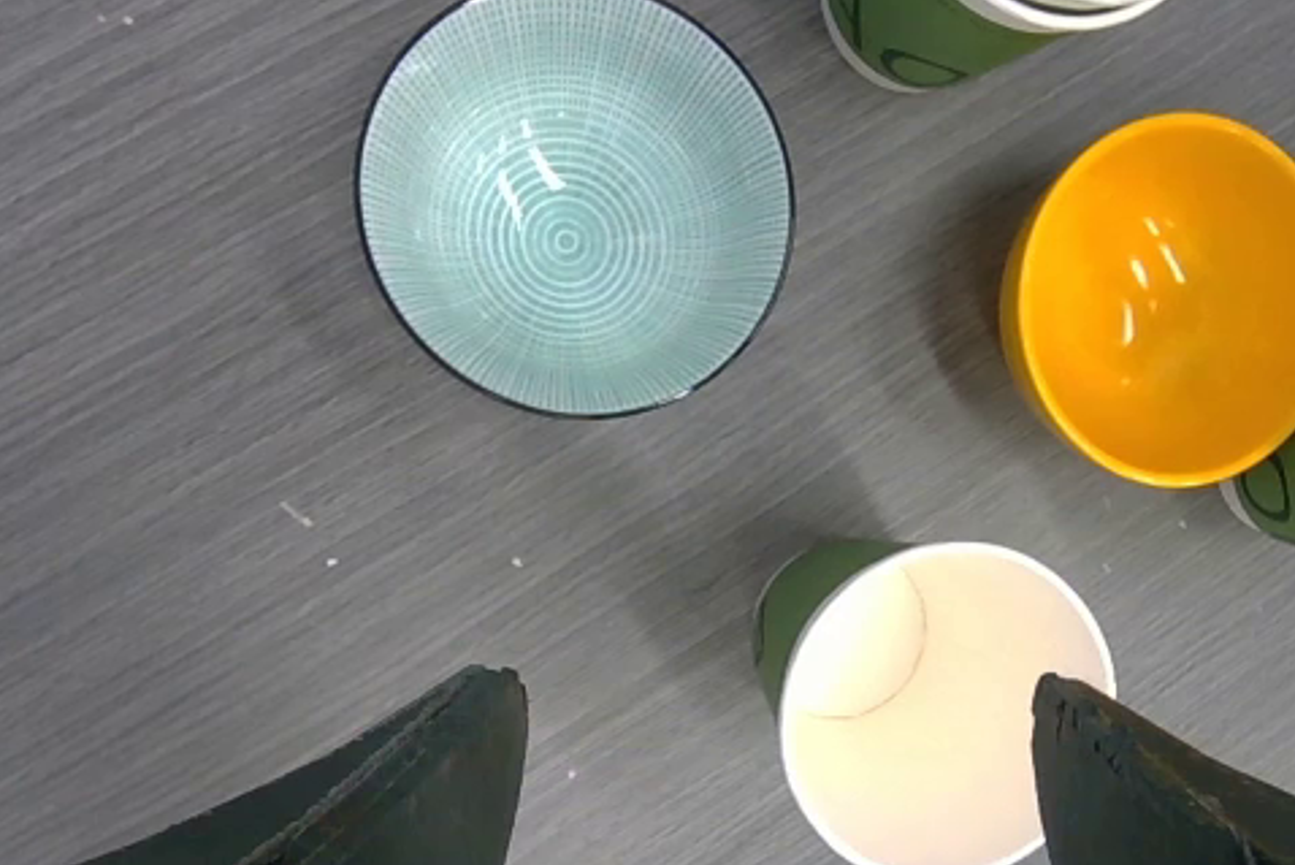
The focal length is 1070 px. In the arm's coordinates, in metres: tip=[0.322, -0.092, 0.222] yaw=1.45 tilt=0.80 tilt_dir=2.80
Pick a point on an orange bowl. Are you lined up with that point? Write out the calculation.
Orange bowl: pixel (1171, 288)
Where the gripper would land if it went straight down: (641, 552)
Gap right in the picture ≈ 0.177 m
Gap up in the picture ≈ 0.088 m
Picture right, in the arm's axes = (cos(yaw), sin(yaw)) = (cos(1.45), sin(1.45)) = (0.121, 0.993)
Picture up, in the arm's axes = (-sin(yaw), cos(yaw)) = (-0.993, 0.121)
Move = gap right × picture right + gap up × picture up = 0.177 × (0.121, 0.993) + 0.088 × (-0.993, 0.121) = (-0.066, 0.186) m
Goal = tip + move = (0.322, -0.092) + (-0.066, 0.186) = (0.256, 0.094) m
Length of the move = √((-0.066)² + 0.186²) = 0.197 m
Lined up (within 0.02 m)? 0.197 ≥ 0.02, so no
